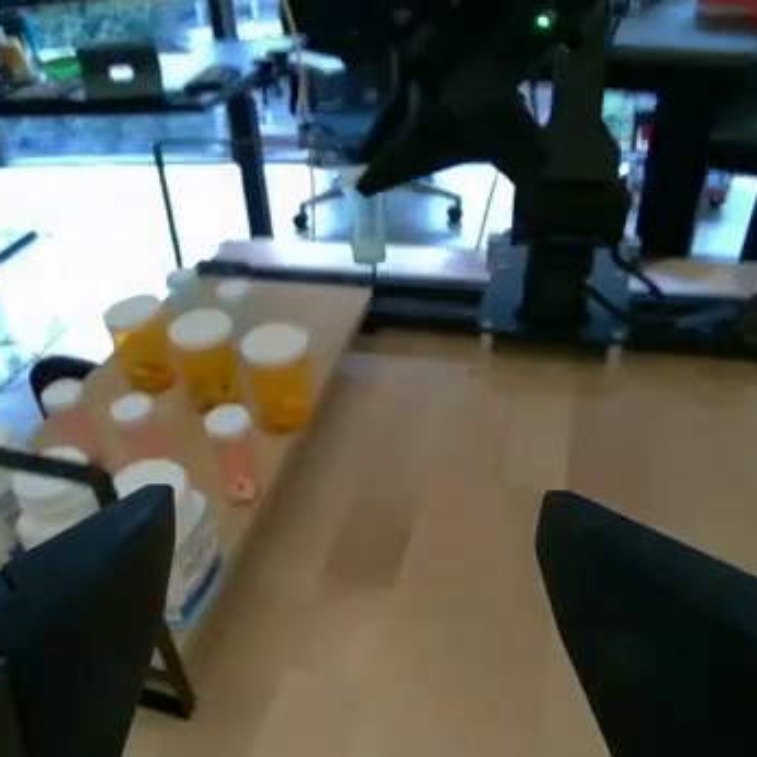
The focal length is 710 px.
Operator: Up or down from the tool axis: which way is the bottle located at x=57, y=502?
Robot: The gripper should go down.
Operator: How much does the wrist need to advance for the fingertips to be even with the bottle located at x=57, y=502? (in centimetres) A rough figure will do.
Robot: It's 22 cm.
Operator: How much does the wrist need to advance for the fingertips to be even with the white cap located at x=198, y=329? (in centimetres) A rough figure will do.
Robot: It's 39 cm.
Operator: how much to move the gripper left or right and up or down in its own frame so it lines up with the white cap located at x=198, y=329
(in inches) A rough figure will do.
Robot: It's 3 in left and 3 in down.
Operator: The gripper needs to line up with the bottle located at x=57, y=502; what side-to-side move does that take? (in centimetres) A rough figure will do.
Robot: I'd say 13 cm left.
